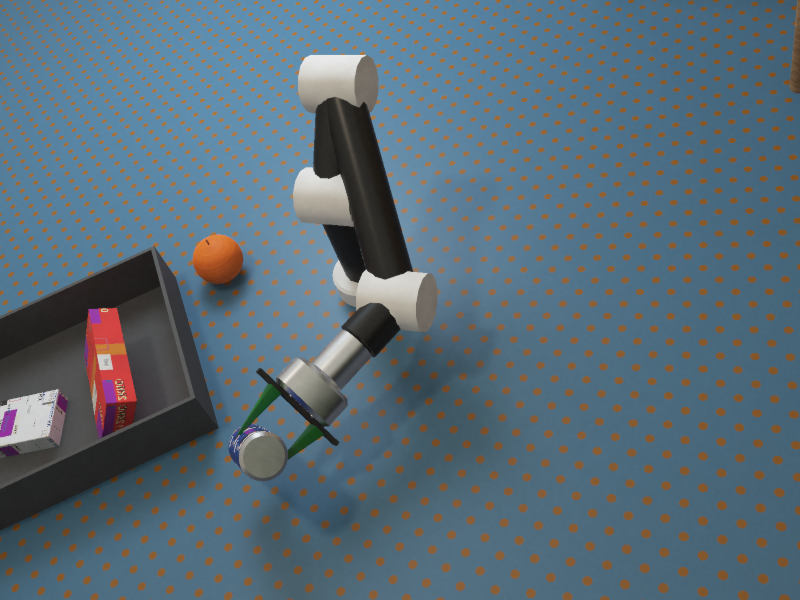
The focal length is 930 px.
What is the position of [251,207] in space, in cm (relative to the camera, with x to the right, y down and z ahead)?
(-23.5, -14.7, 147.1)

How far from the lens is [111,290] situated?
138.1cm

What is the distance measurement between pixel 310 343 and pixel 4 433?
0.43 metres

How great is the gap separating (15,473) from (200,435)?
267mm

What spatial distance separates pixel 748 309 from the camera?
1128 mm

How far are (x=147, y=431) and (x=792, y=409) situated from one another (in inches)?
30.36

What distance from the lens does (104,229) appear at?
1.53 meters

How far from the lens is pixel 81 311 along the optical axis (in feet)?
4.55

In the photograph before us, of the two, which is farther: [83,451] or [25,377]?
[25,377]

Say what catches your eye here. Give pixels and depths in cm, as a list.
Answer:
- box (108, 372): 120.1 cm

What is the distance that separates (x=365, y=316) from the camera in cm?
108.4

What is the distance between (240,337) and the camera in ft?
4.29

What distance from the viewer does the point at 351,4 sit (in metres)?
1.75

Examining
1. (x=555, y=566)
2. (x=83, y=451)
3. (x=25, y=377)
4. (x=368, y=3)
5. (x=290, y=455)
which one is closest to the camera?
(x=555, y=566)

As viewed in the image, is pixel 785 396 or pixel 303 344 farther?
pixel 303 344

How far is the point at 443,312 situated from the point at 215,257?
0.34 meters

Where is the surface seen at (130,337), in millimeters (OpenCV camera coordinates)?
(-394, 55, 1357)

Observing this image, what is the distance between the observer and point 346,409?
118.6 centimetres
